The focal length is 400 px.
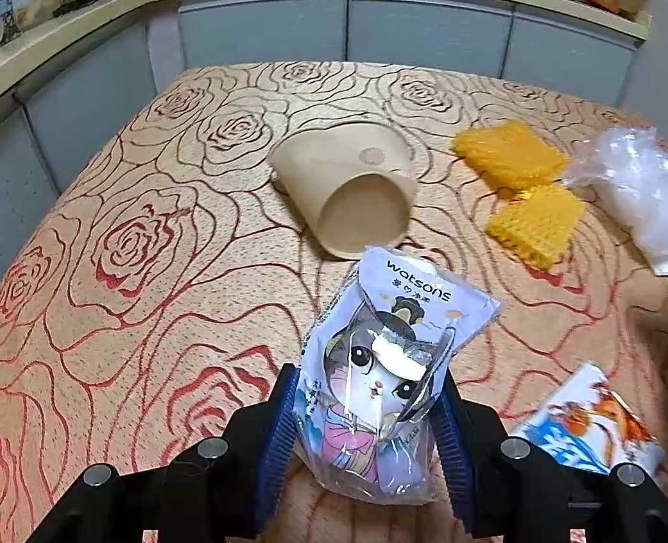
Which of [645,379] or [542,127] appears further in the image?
[542,127]

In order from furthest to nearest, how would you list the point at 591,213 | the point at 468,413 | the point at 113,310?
the point at 591,213
the point at 113,310
the point at 468,413

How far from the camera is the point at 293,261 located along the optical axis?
8.68 inches

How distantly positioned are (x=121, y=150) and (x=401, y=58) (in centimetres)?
66.3

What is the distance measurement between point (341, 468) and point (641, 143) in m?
0.289

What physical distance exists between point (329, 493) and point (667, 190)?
279mm

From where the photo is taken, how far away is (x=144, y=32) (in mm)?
674

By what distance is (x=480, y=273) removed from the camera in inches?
8.38

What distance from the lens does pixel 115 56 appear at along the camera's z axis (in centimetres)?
58.1

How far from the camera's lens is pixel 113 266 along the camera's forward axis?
22.0 centimetres

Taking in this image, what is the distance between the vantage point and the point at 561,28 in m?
0.666

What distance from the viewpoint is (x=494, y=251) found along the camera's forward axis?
22.4 centimetres

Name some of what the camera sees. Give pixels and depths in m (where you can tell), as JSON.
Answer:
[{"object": "clear packet", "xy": [387, 371]}, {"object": "table", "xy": [111, 371], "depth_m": 0.173}, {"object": "paper cup", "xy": [349, 191], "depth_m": 0.191}]

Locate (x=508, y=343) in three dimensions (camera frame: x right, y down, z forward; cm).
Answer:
(8.7, 3.6, 18.1)

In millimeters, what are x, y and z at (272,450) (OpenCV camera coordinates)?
(-14, 40, 81)

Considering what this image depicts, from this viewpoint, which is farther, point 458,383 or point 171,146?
point 171,146

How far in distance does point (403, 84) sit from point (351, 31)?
1.454ft

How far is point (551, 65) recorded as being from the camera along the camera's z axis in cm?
73.9
